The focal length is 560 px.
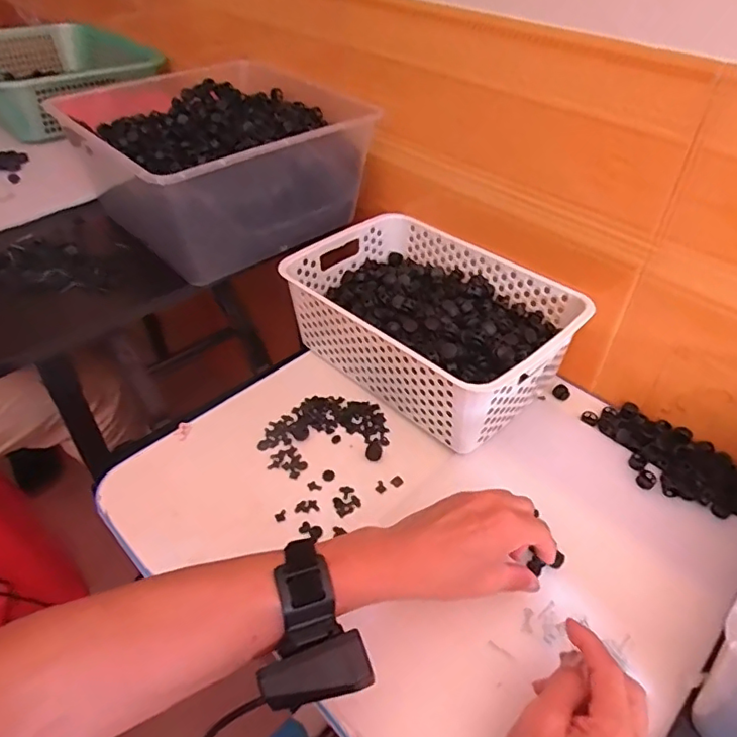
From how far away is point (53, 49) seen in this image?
4.005 ft

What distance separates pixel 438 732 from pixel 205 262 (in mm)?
541

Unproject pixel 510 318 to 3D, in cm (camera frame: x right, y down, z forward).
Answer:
(16.4, -5.8, 65.2)

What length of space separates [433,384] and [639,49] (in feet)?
1.10

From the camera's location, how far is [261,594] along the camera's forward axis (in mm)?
369

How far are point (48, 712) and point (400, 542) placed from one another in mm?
230

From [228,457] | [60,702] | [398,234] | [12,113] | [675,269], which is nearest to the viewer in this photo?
[60,702]

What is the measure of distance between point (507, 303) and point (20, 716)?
580 mm

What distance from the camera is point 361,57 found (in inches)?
26.76

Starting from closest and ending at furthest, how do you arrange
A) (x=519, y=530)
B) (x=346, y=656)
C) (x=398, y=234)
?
1. (x=346, y=656)
2. (x=519, y=530)
3. (x=398, y=234)

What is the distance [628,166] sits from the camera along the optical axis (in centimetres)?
53.7

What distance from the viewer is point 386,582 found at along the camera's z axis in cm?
39.8

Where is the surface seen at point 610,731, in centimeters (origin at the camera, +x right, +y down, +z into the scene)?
(14.3, 21.5, 33.4)

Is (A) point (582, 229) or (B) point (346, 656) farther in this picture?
(A) point (582, 229)

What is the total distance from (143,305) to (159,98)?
0.38 metres

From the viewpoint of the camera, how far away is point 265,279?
1.11m

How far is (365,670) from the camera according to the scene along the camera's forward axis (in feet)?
1.19

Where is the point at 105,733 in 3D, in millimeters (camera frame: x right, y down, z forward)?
(-152, 211, 325)

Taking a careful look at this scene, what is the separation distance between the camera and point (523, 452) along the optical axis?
586 millimetres

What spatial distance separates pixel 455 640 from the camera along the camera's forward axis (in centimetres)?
45.3

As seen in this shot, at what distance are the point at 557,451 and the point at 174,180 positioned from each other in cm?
47.2

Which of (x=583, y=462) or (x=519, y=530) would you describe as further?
(x=583, y=462)

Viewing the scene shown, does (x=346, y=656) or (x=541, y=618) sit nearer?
(x=346, y=656)
